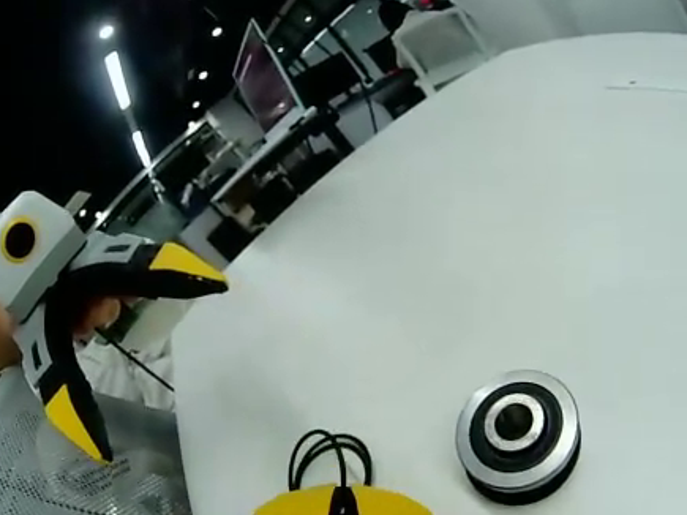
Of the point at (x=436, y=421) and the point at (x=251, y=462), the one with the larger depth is the point at (x=251, y=462).
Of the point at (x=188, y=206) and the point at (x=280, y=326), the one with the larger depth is the point at (x=188, y=206).
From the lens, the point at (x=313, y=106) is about 60.1 cm away.
